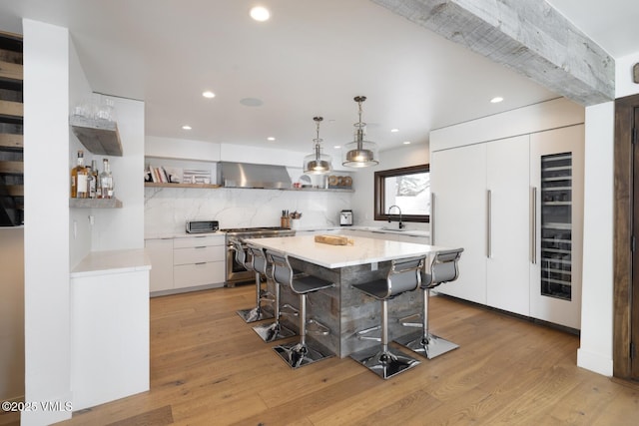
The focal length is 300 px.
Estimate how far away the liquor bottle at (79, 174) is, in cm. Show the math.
Opposite edges: (79, 150), (79, 198)
True size: about 32.2 cm
Size in the image = 198 - 150 = 48 px
Distance from the camera = focal length * true size / size in the image = 300 * 32.2 / 48 = 201.2 cm
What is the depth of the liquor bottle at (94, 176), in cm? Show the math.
Opposite edges: (94, 159), (93, 198)
True size: about 28.1 cm
Size in the image = sqrt((94 - 93)^2 + (198 - 159)^2) = 39 px
Distance from the camera = focal length * true size / size in the image = 300 * 28.1 / 39 = 216.2 cm
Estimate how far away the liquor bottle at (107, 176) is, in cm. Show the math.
Opposite edges: (106, 158), (106, 198)
True size: about 31.2 cm
Size in the image = 198 - 158 = 40 px
Distance from the camera = focal length * true size / size in the image = 300 * 31.2 / 40 = 234.0 cm
